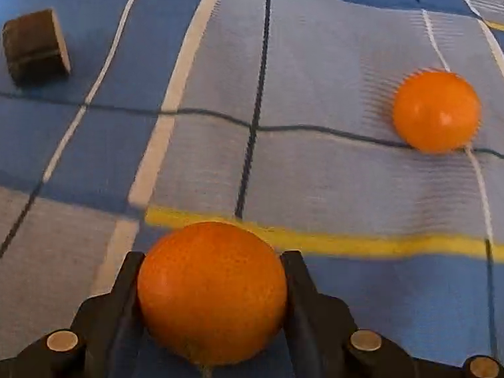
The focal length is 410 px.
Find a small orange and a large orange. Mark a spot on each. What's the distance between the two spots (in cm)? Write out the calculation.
Small orange: at (436, 110), depth ~ 13.6 cm
Large orange: at (213, 292), depth ~ 8.9 cm
Difference across the image ~ 9.6 cm
Depth difference = 13.6 - 8.9 = 4.7 cm
Distance = sqrt(difference across the image**2 + depth difference**2) = sqrt(9.6**2 + 4.7**2) = 10.7 cm
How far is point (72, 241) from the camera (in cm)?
13.4
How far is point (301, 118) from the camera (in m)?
0.164
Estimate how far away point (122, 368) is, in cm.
7.9
